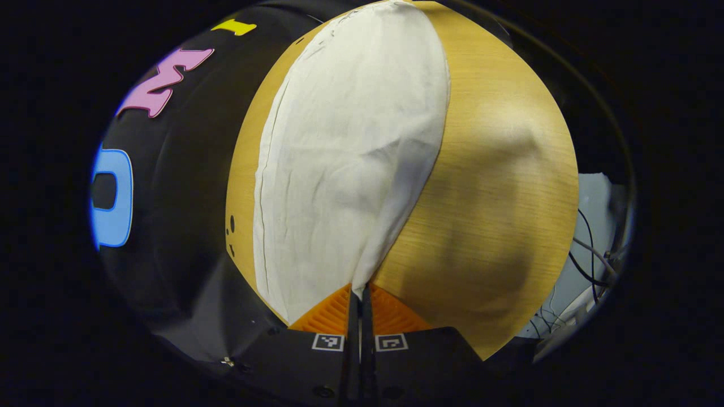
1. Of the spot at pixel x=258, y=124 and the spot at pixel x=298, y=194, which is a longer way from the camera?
the spot at pixel x=258, y=124
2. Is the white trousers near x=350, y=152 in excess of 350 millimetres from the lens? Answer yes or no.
no
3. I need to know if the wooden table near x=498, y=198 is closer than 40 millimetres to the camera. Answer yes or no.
no
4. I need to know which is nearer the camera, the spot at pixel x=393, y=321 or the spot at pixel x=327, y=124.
the spot at pixel x=393, y=321
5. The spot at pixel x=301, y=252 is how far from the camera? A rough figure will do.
about 201 millimetres
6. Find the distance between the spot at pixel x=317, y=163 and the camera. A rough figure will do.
about 181 millimetres
